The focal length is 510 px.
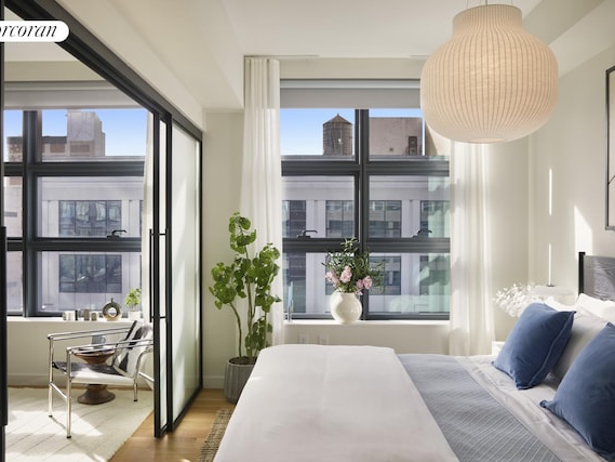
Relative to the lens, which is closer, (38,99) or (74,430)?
(74,430)

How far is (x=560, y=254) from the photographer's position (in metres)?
3.92

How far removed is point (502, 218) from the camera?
14.5 feet

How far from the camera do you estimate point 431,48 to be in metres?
4.19

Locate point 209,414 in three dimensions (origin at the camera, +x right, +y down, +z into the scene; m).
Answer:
(-0.74, 1.38, 3.83)

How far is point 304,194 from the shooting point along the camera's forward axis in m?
4.70

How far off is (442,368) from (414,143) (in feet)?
7.87

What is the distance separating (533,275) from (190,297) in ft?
9.37

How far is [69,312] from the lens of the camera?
464 cm

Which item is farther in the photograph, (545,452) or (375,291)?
(375,291)

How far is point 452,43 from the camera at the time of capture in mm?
2159

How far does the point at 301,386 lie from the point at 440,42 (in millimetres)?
3021

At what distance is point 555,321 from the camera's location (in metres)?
2.65

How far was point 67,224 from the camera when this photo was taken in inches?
189

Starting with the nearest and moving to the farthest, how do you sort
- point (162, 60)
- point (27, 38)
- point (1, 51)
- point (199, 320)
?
point (27, 38) < point (1, 51) < point (162, 60) < point (199, 320)

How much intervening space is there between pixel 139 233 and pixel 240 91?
66.6 inches

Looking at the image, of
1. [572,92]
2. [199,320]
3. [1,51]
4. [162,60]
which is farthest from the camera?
[199,320]

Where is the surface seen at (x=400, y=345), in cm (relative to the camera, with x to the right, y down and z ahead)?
(79, 98, 441)

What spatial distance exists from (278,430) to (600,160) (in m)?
2.78

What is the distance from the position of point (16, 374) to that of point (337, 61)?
12.9 feet

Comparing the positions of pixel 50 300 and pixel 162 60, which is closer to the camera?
pixel 162 60

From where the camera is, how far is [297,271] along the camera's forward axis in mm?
4659

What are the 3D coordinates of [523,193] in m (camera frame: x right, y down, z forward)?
(1.84, -0.32, 4.41)
